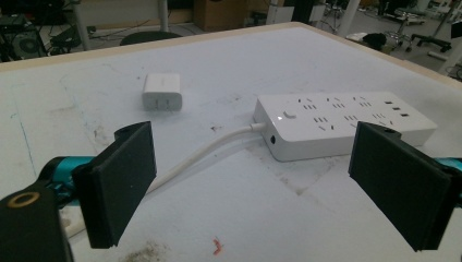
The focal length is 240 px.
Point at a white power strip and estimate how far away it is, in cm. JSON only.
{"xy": [312, 120], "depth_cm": 26.6}
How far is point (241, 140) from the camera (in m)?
0.270
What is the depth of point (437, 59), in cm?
271.0
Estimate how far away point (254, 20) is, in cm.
288.8
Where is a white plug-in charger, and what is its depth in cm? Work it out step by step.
Location: (162, 99)
Edge pixels: (143, 91), (180, 91)
Size in the image = 180 - 143 = 37 px
Actual size ≈ 4.2 cm
Distance = focal length * actual size / size in the image = 240 * 4.2 / 37 = 27.2 cm
